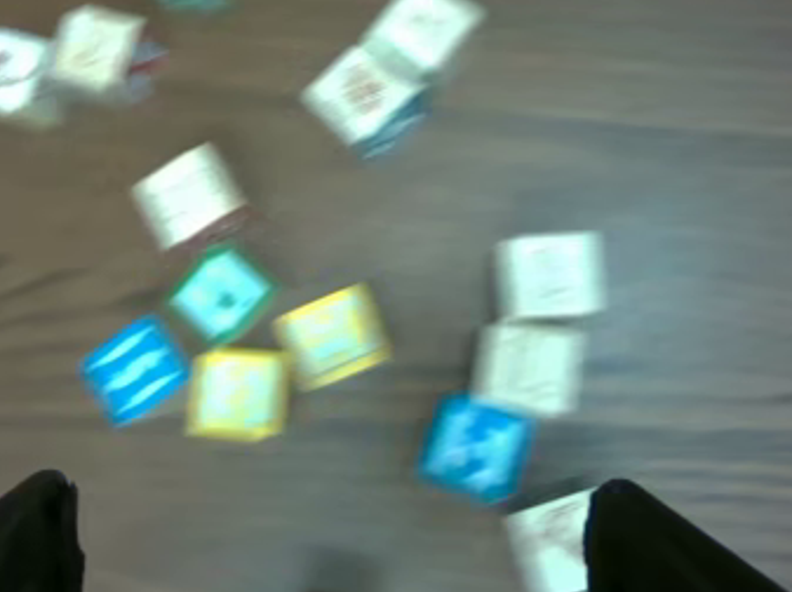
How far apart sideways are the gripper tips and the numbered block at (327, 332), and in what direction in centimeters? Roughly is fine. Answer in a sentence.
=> It comes to 1cm to the left.
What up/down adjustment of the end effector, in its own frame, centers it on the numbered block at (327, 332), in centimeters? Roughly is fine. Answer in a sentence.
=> Go 8cm down.
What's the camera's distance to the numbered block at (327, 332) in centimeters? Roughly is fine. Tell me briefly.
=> Depth: 28cm.
